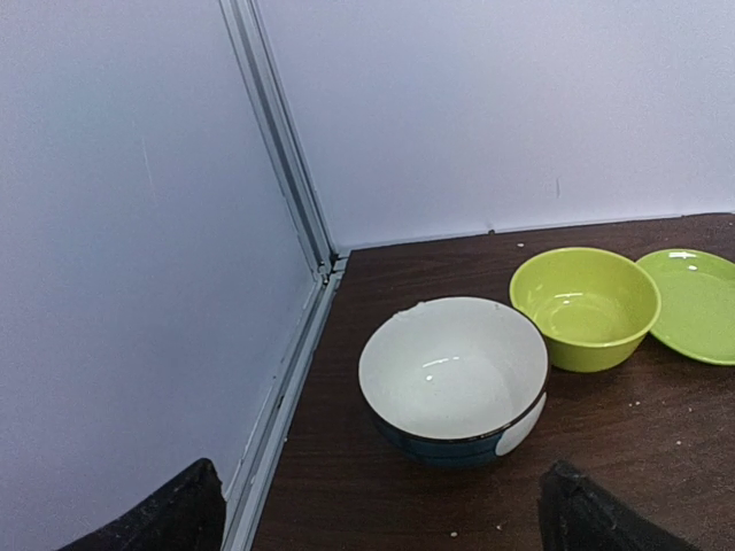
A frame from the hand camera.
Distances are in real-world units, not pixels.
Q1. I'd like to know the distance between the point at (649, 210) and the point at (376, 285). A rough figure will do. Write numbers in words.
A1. thirty-seven centimetres

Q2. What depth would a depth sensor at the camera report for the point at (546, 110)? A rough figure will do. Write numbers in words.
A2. thirty-eight centimetres

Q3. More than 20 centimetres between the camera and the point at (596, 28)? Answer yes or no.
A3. yes

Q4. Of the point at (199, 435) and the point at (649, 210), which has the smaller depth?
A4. the point at (199, 435)

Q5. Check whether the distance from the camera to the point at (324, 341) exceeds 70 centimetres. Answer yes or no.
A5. no

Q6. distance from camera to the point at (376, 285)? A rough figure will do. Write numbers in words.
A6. forty-one centimetres

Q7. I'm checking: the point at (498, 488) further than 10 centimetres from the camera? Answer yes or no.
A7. yes

